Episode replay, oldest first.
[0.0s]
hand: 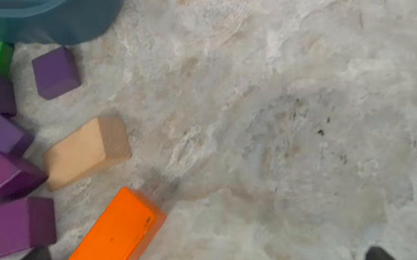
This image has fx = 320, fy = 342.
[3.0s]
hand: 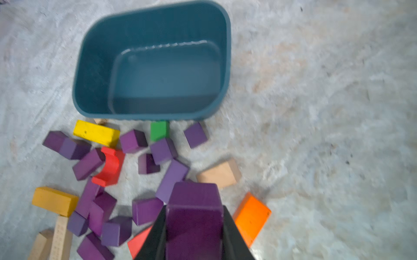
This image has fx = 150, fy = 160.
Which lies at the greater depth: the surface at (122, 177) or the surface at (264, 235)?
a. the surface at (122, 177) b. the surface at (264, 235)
a

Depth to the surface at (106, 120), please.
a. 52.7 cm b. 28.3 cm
b

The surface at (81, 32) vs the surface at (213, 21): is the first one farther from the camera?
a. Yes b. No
a

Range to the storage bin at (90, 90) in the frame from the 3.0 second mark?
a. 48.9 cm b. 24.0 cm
b

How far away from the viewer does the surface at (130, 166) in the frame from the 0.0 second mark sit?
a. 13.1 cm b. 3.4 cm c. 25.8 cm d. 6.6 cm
c

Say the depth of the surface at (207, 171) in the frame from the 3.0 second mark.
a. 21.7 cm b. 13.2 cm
a

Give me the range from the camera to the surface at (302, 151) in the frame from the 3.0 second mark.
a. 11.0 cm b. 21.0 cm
b

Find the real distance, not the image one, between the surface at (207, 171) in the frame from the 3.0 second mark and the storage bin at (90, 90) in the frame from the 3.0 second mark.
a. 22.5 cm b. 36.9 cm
a

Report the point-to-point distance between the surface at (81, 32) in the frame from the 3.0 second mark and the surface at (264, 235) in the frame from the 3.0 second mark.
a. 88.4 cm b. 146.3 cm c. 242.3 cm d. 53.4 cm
d

